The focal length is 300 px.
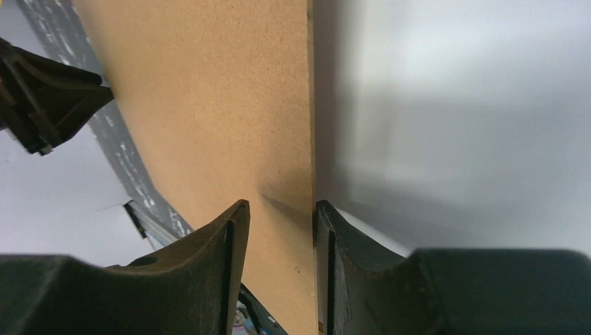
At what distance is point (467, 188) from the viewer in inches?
4.17

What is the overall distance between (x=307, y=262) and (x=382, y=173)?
0.247 ft

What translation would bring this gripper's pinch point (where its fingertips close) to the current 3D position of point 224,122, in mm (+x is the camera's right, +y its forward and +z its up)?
(-32, 18, 44)

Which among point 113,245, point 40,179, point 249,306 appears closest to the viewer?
point 249,306

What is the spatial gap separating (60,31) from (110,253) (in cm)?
47.4

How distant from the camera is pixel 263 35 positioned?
11.5 cm

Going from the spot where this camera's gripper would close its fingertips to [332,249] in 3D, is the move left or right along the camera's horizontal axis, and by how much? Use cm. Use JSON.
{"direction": "right", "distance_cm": 1.8}

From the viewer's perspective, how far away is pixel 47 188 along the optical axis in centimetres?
55.6

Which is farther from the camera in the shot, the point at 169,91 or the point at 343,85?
the point at 169,91

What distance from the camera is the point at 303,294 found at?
200mm

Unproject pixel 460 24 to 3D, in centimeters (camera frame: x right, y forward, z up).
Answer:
(4.6, 8.4, 4.1)

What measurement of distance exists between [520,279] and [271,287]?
8.94 inches

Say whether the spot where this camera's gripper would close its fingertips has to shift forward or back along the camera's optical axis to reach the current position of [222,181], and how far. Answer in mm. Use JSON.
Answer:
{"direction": "forward", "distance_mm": 60}

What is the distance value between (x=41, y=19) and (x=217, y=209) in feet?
1.254

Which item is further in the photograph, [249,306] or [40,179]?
[40,179]

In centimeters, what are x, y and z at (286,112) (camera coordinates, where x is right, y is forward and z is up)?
(-0.4, 12.5, 2.4)

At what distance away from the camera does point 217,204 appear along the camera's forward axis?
0.242 meters

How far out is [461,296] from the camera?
0.030 metres

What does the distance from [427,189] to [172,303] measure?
3.88 inches

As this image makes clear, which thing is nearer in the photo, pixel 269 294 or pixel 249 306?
pixel 269 294

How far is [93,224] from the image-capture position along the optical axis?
0.621m

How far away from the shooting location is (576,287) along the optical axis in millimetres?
31

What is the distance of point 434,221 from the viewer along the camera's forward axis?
123 millimetres

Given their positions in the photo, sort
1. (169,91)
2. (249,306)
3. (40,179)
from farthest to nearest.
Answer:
(40,179) > (249,306) > (169,91)

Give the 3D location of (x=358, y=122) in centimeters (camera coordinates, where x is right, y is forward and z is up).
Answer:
(2.6, 12.5, 2.0)

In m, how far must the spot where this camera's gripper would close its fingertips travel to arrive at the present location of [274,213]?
0.025

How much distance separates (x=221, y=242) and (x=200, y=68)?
10.7cm
